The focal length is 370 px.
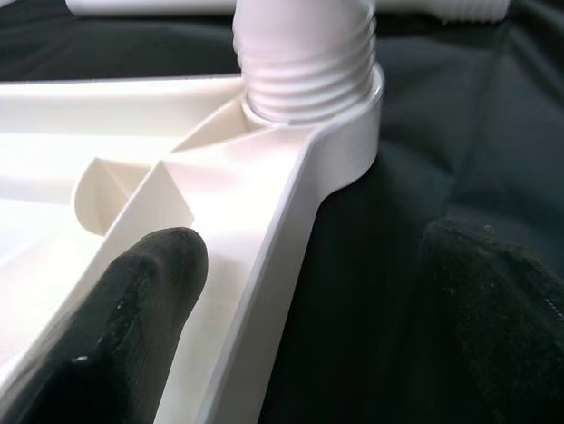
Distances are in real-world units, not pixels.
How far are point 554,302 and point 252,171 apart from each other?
0.356 ft

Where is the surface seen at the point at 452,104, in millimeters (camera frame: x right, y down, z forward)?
(86, -55, 185)

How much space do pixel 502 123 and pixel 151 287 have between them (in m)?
0.171

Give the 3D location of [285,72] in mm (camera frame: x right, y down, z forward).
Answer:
(1, -47, 123)

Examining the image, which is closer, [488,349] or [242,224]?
[488,349]

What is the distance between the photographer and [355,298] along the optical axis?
126 millimetres

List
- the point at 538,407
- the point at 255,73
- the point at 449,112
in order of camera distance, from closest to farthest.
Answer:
1. the point at 538,407
2. the point at 255,73
3. the point at 449,112

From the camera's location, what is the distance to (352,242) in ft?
0.471

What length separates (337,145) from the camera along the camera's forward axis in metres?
0.138

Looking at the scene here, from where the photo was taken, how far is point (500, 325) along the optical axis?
2.74 inches

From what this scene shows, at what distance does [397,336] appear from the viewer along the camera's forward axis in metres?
0.113

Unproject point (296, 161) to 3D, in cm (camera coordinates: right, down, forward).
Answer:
(0.5, -1.9, 13.5)

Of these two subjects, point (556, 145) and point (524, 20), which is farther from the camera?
point (524, 20)

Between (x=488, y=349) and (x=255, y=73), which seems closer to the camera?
(x=488, y=349)

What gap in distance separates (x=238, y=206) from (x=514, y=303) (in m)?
0.108

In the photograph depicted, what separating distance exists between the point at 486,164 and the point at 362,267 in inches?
2.89

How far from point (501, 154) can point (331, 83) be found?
85 mm

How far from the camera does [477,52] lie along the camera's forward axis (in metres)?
0.208

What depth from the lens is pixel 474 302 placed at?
0.078 metres

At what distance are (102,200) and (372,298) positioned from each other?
110 millimetres

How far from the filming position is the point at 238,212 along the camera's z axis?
15.3 centimetres

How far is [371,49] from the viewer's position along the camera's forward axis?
136mm

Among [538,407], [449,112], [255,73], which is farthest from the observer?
[449,112]
